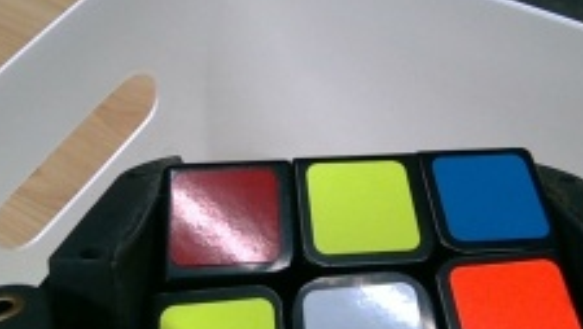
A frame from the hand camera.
point (488, 294) depth from viewpoint - 0.079 meters
camera depth of point (167, 66) - 0.229 meters
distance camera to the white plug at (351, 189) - Can't see any white plug
